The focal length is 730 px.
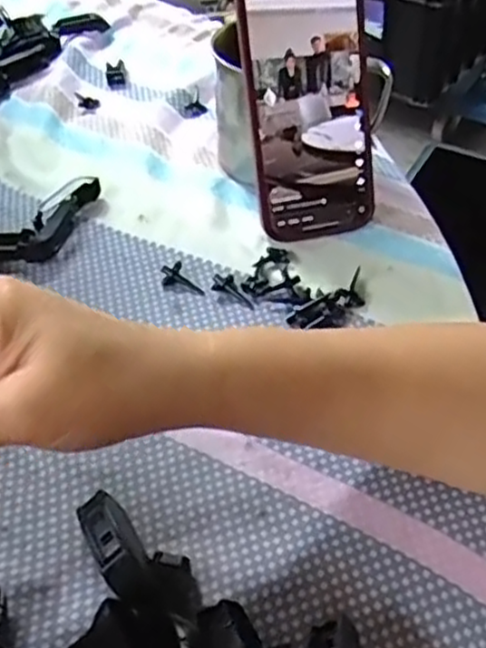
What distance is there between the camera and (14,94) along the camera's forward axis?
0.608 metres

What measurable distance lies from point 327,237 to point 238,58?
125 mm

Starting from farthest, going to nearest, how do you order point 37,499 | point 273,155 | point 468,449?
1. point 273,155
2. point 37,499
3. point 468,449

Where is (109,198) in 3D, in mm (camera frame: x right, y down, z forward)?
(-92, -87, 500)

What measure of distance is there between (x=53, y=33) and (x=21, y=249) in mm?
311

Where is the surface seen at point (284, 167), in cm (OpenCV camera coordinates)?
(2.6, -9.9, 45.3)

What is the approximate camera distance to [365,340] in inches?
11.84

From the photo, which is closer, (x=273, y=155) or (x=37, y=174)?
(x=273, y=155)

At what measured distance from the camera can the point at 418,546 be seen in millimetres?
325

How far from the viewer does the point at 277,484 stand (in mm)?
348

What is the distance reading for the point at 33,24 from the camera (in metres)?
0.670

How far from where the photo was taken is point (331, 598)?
12.22 inches

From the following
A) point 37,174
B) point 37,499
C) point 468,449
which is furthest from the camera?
point 37,174

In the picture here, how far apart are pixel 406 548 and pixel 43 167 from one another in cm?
36.8

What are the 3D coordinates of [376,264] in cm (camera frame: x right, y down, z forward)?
(8.4, -3.8, 45.2)

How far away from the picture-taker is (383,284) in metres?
0.439

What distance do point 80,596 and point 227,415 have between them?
109mm

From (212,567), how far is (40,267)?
0.228 meters

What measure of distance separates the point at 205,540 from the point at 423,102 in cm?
185.8

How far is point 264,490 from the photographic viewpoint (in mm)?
345

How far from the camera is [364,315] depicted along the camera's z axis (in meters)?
0.423

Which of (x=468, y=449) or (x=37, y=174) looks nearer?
(x=468, y=449)

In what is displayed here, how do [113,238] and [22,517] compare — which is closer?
[22,517]
